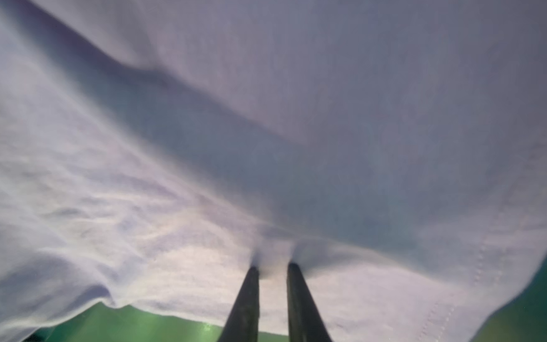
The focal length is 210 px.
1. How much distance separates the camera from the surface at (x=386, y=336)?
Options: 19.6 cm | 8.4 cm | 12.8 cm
12.8 cm
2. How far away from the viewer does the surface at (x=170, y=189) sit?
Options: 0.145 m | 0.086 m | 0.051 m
0.086 m
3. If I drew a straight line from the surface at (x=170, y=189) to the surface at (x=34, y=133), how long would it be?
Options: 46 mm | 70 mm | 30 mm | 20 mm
46 mm
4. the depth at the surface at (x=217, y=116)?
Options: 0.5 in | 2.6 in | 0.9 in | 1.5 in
2.6 in
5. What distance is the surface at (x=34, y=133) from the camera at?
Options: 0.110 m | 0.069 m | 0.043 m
0.069 m
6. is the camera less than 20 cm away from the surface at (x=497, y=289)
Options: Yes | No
Yes
